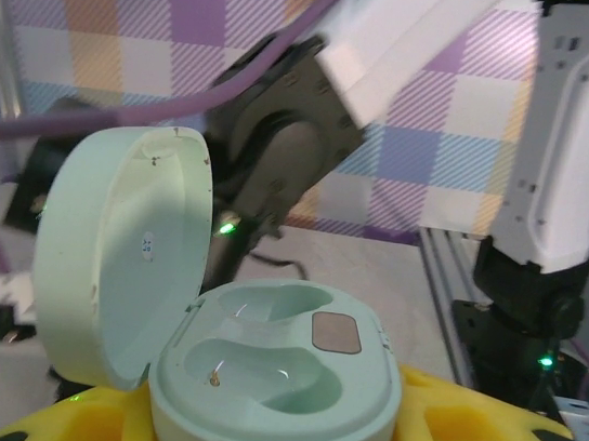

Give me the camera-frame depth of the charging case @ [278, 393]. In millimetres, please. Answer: Approximately 65 mm.
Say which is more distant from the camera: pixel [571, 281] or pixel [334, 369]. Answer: Farther: pixel [571, 281]
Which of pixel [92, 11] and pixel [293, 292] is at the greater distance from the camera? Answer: That's pixel [92, 11].
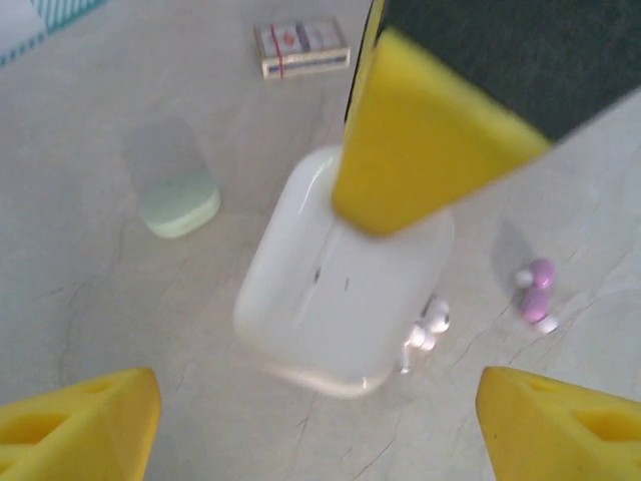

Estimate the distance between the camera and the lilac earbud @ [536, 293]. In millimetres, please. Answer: Its depth is about 258 mm.
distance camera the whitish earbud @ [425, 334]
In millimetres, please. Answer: Estimated at 245 mm.
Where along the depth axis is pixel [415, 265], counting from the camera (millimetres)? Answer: Close to 93 mm.
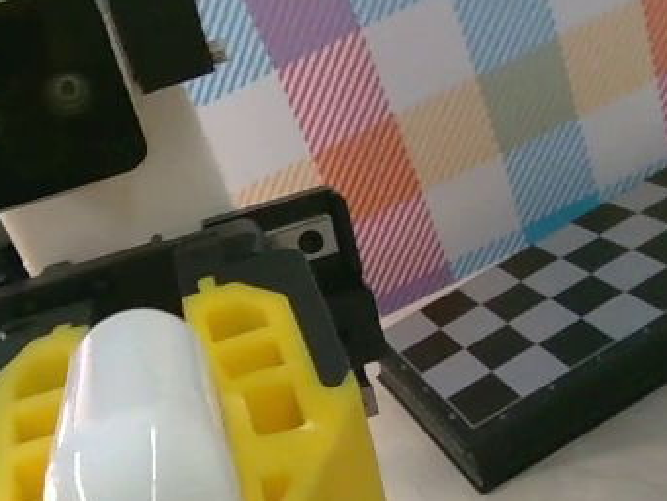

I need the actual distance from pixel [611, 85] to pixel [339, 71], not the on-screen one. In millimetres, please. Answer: I get 283 mm.
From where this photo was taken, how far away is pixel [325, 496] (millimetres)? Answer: The depth is 109 mm.
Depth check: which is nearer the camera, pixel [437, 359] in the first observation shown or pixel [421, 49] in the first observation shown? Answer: Pixel [421, 49] in the first observation shown is nearer the lens.
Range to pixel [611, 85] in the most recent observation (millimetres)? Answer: About 801 mm from the camera.
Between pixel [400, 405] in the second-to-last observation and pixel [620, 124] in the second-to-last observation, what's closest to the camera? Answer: Pixel [400, 405] in the second-to-last observation is nearer.
